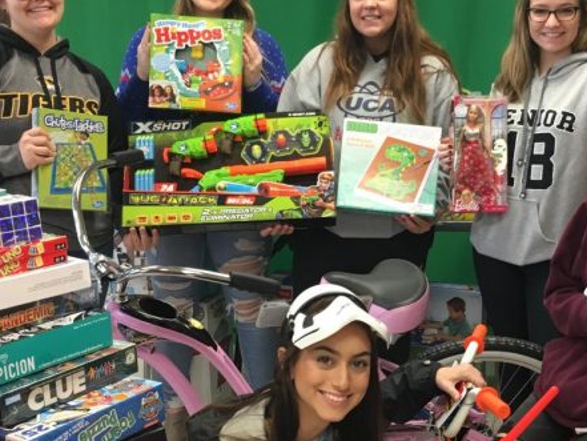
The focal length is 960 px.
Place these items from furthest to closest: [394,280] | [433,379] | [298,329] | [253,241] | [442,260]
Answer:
[442,260]
[253,241]
[394,280]
[433,379]
[298,329]

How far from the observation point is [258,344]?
8.82ft

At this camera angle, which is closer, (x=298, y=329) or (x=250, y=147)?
(x=298, y=329)

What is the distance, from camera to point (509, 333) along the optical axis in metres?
2.53

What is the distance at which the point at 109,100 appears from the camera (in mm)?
2627

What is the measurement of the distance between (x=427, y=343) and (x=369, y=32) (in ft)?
3.24

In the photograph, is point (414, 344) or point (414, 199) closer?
point (414, 199)

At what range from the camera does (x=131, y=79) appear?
275cm

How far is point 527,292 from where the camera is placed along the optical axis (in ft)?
8.10

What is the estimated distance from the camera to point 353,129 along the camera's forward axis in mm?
2463

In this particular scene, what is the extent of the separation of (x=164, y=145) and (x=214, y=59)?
262 millimetres

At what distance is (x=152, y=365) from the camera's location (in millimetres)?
2432

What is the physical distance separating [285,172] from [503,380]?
80 centimetres

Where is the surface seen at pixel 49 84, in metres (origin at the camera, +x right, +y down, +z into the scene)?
(-0.62, -0.35, 2.56)

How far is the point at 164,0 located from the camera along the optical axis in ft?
11.6

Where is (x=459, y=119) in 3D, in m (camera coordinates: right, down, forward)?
(0.43, -0.26, 2.47)

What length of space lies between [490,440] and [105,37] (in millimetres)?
2079

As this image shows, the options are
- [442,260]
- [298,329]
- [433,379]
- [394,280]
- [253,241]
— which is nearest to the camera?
[298,329]

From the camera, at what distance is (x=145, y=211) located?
8.05 ft

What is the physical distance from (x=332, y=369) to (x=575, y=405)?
0.65 m

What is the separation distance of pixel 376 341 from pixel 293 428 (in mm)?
187

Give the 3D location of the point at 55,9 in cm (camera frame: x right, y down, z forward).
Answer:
(-61, -54, 256)

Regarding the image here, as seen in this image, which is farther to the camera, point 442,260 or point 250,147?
point 442,260
